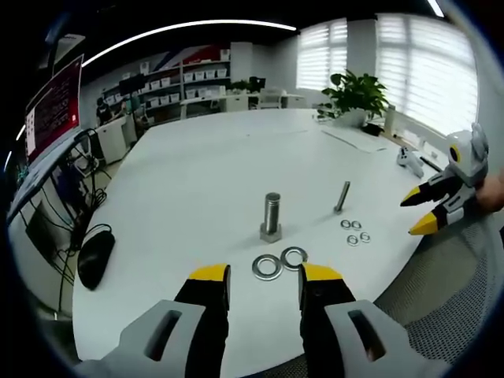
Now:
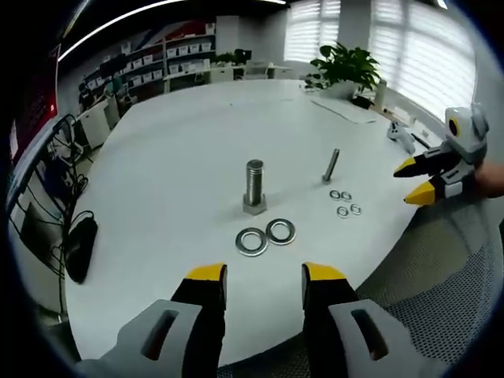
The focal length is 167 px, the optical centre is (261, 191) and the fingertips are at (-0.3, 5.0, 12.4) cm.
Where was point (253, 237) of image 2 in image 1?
[268, 263]
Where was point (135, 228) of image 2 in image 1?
[152, 246]
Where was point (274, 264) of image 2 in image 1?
[287, 288]
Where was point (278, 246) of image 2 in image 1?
[291, 272]
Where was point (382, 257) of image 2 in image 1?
[389, 281]
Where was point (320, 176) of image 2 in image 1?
[331, 206]
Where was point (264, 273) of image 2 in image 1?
[277, 296]
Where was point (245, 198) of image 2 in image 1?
[262, 227]
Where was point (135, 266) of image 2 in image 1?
[150, 281]
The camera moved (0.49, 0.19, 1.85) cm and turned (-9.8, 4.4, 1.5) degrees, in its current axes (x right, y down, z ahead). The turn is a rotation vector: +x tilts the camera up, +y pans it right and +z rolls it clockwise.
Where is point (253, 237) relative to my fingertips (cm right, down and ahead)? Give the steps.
Match in image 1: (268, 263)
Lens distortion: small
Corrected for the turn = (268, 263) rotated by (9.8, -4.4, -1.5) degrees = (257, 231)
Disparity in y = 231 − 237 = -6 px, too small to triangulate
Depth by eye ≈ 18.8 cm
Right of the camera ≈ -1.0 cm
Down from the camera ≈ 5.4 cm
From the fingertips = (right, down, depth) − fingertips = (-1.0, 5.4, 18.8) − (-0.3, 5.0, 12.4) = (-0.7, 0.4, 6.4) cm
Between the fingers? no
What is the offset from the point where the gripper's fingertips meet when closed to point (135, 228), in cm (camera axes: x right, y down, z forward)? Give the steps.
Match in image 1: (152, 246)
Lens distortion: too large to triangulate
Depth by eye ≈ 17.9 cm
Right of the camera ≈ -17.7 cm
Down from the camera ≈ 5.2 cm
From the fingertips = (right, down, depth) − fingertips = (-17.7, 5.2, 17.9) − (-0.3, 5.0, 12.4) = (-17.4, 0.2, 5.5) cm
Between the fingers? no
